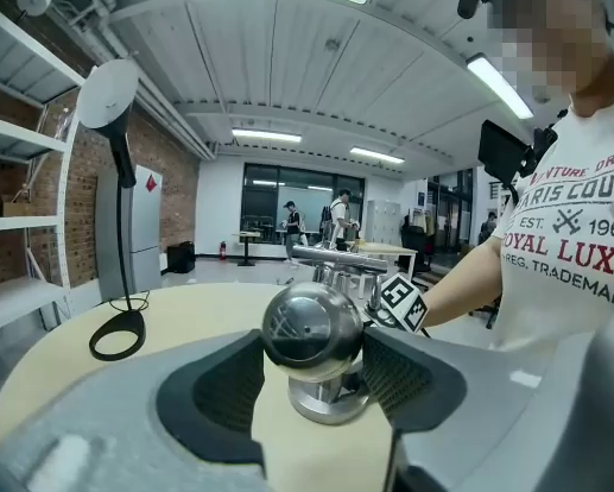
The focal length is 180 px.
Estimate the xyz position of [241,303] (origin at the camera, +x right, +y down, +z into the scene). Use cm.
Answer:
(-23.2, 20.5, 60.0)

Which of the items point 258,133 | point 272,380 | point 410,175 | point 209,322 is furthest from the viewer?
point 410,175

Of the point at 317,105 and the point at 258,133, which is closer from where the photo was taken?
the point at 317,105

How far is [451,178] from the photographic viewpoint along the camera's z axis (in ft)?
16.55

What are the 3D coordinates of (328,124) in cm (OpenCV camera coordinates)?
(32.9, -191.4, 247.7)

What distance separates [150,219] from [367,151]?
11.143 ft

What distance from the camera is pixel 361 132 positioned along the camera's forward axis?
2598 millimetres

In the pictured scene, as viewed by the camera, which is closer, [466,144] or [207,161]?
[466,144]

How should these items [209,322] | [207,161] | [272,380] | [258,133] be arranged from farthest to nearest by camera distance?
[207,161]
[258,133]
[209,322]
[272,380]

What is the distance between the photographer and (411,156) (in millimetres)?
3459

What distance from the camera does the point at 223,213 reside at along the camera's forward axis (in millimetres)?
4057

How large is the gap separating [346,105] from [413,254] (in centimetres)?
242.5

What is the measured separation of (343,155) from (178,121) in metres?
3.52

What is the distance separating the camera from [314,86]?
1797mm

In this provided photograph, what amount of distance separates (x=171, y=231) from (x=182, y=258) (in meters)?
0.57

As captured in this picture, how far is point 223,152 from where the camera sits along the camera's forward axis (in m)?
3.79

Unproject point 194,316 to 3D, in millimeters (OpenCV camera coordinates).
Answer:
(-337, 211, 466)

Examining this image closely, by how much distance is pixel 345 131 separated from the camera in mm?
2566

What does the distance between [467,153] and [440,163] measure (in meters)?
0.65

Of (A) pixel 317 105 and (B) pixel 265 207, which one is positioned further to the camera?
(B) pixel 265 207

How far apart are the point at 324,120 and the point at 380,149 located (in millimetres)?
1647

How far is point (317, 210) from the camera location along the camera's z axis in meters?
4.69

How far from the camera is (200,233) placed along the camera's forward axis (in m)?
3.94
